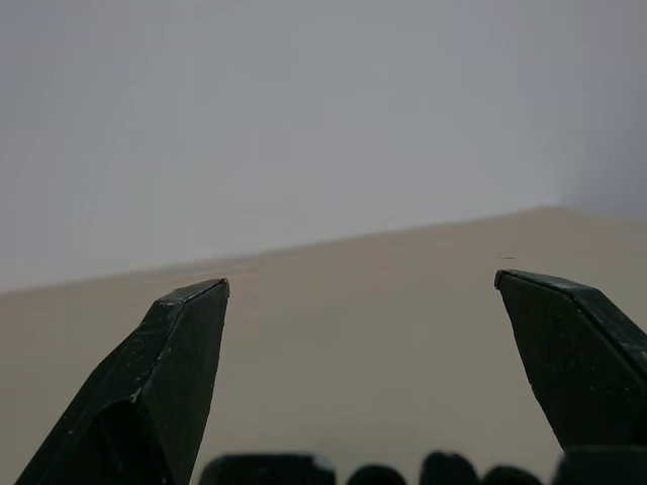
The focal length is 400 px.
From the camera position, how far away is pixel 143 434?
6.0cm

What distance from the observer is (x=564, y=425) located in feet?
0.251

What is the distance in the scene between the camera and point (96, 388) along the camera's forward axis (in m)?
0.060

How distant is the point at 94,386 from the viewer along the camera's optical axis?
61mm

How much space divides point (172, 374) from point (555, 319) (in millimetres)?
73

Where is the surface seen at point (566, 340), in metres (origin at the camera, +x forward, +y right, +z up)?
(0.075, 0.046, -0.018)

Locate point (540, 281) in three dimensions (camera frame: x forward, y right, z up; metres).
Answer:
(0.085, 0.047, -0.008)

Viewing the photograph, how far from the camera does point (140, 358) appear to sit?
0.212ft

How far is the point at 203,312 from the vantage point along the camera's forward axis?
87 millimetres

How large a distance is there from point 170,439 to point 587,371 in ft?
0.238

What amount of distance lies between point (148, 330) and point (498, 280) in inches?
3.37

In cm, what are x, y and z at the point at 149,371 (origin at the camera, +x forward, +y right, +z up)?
(6.2, -2.7, -2.0)

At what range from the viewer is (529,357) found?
8.9 centimetres

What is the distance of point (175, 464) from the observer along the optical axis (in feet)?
0.222

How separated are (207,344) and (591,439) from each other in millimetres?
76

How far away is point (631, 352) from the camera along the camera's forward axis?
6.2 centimetres
